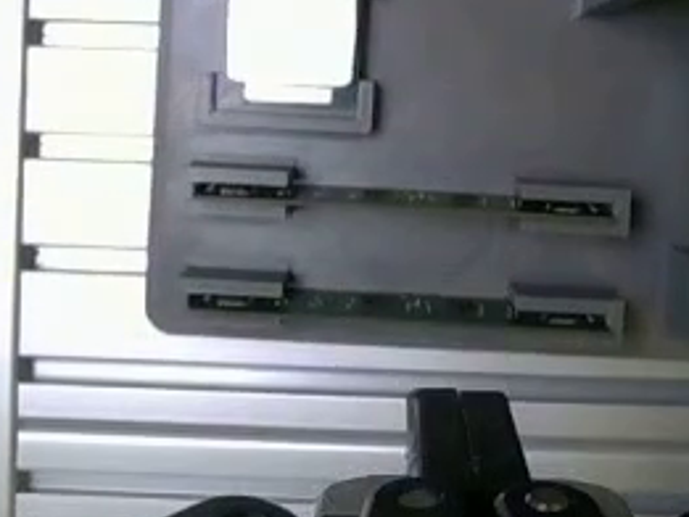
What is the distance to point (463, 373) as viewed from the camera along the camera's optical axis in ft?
1.208

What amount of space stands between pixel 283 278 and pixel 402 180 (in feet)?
0.169

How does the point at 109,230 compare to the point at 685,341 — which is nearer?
the point at 685,341

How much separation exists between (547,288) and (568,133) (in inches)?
2.08

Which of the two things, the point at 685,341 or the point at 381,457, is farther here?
the point at 381,457

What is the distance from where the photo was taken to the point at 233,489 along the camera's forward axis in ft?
1.246

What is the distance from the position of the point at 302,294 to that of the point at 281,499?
0.076 meters

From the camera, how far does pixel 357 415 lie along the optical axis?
37.3cm

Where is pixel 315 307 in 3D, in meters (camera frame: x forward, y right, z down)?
(0.360, -0.010, 0.016)

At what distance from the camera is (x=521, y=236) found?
35.2cm

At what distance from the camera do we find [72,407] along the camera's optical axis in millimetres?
378

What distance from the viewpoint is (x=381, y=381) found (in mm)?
370

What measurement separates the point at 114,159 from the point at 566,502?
10.97 inches

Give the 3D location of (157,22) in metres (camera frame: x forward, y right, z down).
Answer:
(0.359, -0.066, -0.083)

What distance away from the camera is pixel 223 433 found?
37.7 cm

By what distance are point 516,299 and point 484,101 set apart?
0.067 metres

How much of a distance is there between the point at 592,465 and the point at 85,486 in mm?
179

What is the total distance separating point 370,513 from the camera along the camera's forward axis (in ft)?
0.366

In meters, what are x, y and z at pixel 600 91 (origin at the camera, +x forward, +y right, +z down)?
(0.345, 0.086, -0.056)

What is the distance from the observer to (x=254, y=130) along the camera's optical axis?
1.153 feet
